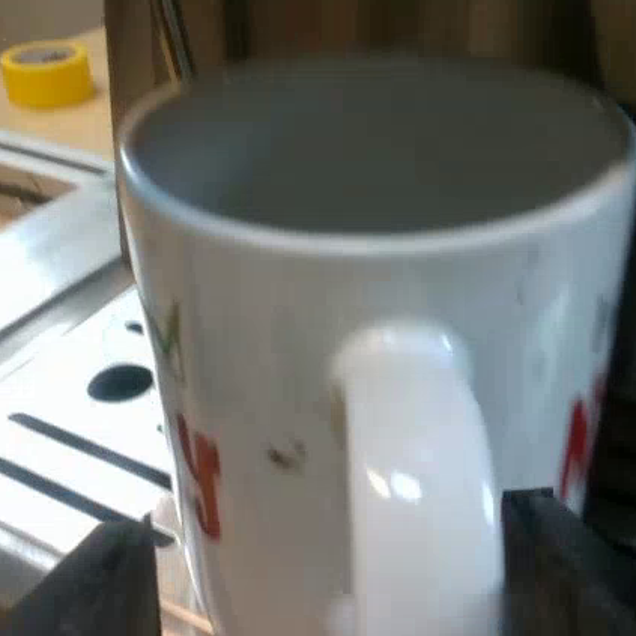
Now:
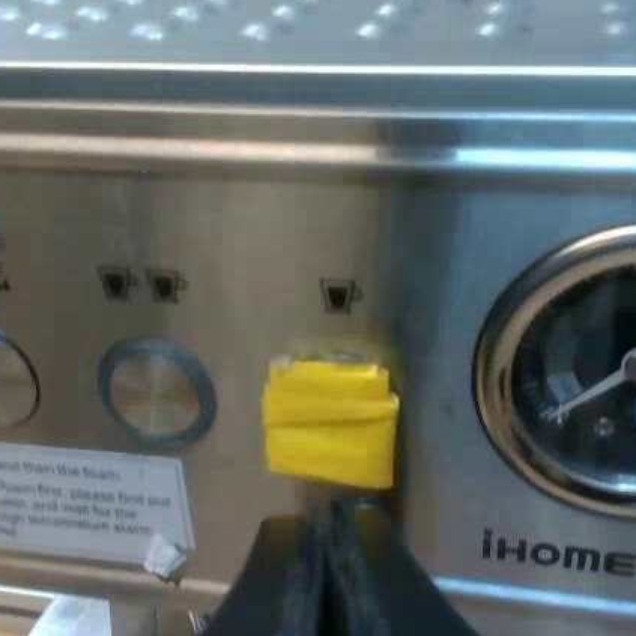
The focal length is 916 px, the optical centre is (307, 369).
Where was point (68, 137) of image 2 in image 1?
out of view
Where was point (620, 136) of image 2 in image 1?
out of view
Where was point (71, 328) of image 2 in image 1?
out of view
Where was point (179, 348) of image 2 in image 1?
out of view
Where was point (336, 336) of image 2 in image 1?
out of view
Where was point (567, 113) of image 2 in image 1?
out of view
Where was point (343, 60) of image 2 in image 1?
out of view
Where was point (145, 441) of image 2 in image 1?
out of view
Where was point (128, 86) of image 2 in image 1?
out of view
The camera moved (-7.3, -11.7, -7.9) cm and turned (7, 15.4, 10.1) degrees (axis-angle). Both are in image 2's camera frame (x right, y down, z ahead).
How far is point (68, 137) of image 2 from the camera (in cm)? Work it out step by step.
In image 1: out of view, so can't triangulate
Depth by eye ≈ 13.0 cm
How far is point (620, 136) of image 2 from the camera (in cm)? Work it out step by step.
In image 1: out of view, so can't triangulate
Depth by eye ≈ 11.4 cm
